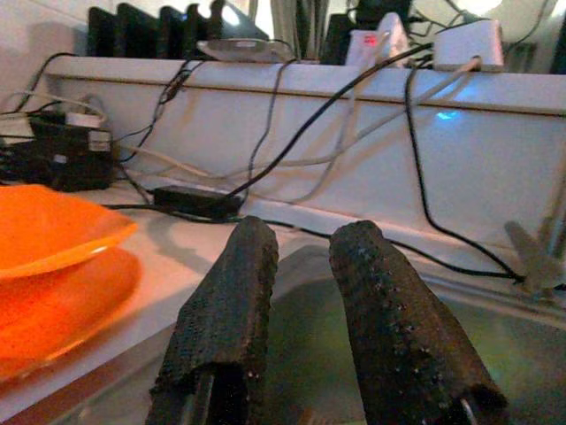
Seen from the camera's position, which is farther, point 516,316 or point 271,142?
point 271,142

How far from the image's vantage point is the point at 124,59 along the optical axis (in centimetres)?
63.8

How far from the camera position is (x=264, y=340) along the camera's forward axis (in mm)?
67

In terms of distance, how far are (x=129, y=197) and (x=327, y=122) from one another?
355 millimetres

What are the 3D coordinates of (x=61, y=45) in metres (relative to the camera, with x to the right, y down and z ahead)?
(-0.468, -0.354, 0.747)

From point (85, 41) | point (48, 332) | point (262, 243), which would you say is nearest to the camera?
point (262, 243)

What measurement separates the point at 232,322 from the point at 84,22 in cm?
94.7

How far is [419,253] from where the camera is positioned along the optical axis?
0.46m

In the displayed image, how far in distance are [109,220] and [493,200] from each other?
417mm

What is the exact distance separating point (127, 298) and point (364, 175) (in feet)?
1.13

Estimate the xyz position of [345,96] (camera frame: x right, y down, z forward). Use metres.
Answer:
(0.083, -0.149, 0.456)

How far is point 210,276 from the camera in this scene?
0.08 m

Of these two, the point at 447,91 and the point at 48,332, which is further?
the point at 447,91

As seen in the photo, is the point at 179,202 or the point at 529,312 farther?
the point at 179,202

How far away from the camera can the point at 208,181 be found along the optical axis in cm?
59.3

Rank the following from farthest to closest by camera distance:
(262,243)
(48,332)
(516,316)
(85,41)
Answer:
(85,41) → (516,316) → (48,332) → (262,243)

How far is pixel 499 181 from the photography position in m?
0.42

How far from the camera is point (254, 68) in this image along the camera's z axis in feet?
1.72

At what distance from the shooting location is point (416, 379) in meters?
0.06

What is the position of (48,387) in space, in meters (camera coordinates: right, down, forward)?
(-0.118, 0.089, 0.179)

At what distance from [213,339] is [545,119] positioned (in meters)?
0.47

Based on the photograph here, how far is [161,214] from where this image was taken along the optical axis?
0.53m

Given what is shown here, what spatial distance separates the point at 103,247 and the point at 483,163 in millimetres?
414
